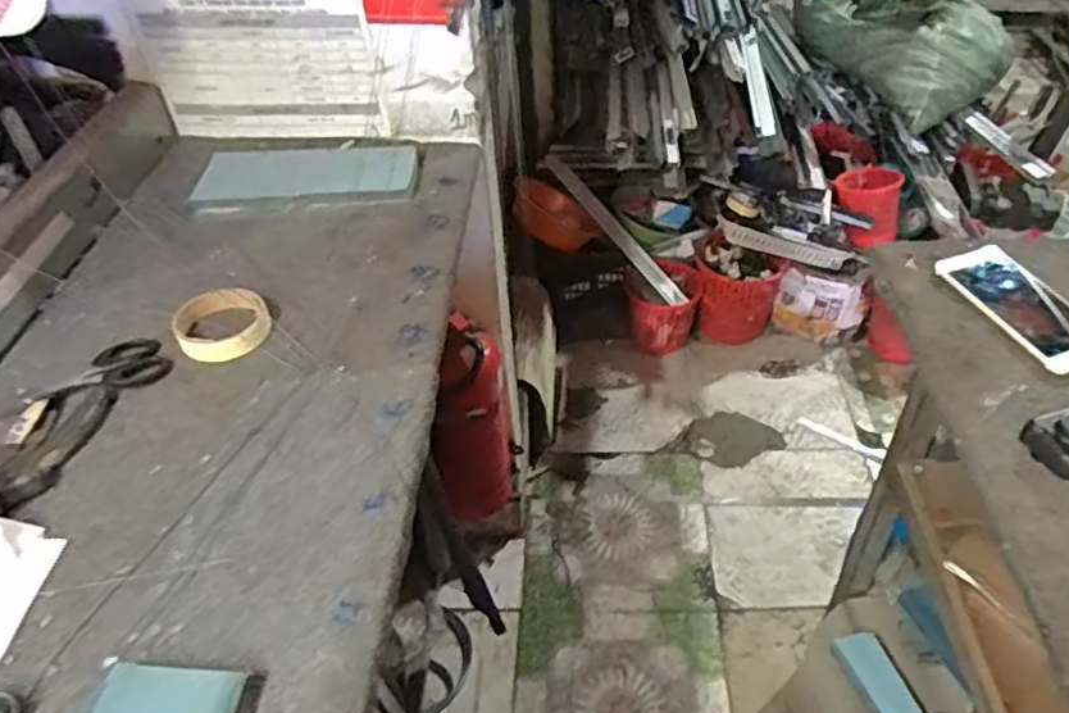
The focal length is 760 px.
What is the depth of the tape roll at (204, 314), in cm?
78.0
